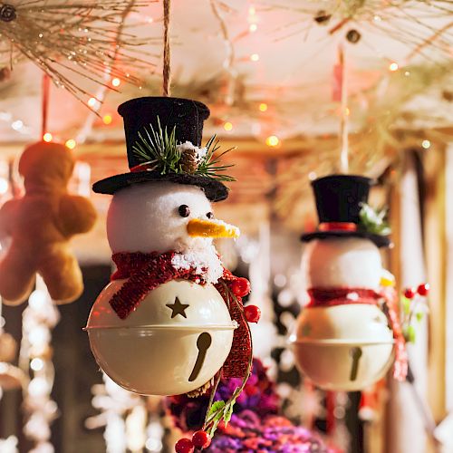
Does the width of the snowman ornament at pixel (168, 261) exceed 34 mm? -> yes
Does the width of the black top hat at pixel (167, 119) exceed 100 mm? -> no
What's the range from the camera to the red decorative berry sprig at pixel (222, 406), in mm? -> ~637 mm
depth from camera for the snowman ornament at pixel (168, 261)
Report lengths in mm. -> ~605 mm
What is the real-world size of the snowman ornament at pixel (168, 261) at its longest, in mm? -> ~155 mm
